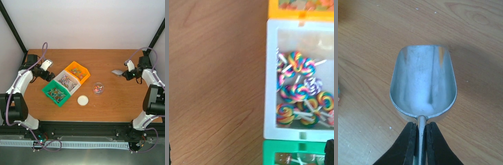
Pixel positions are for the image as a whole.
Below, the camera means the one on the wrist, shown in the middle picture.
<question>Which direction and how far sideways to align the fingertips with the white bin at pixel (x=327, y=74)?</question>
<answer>right 4.5 in</answer>
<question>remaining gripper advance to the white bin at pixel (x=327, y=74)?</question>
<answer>6.2 in</answer>
